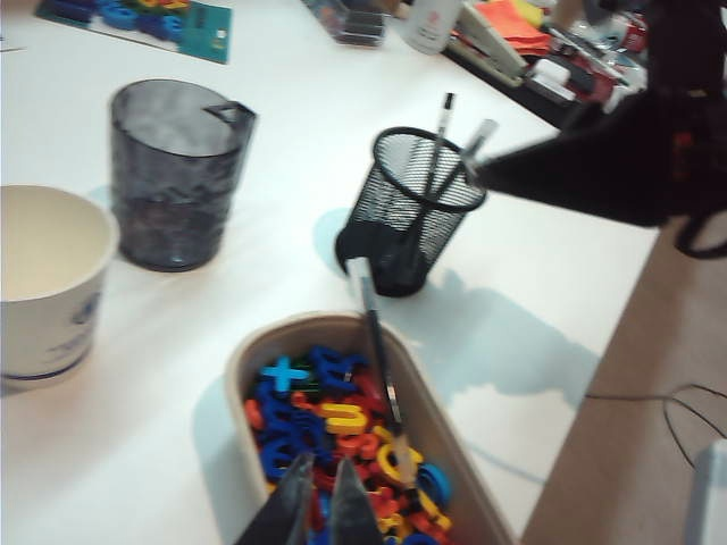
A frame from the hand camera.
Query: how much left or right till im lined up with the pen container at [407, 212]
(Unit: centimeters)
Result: right by 3.0 cm
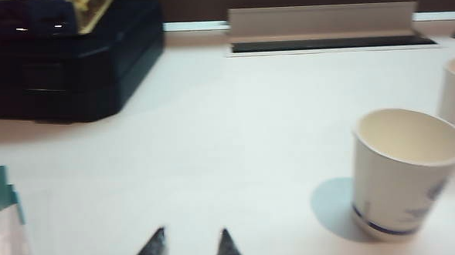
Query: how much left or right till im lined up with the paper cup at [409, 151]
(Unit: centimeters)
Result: right by 15.6 cm
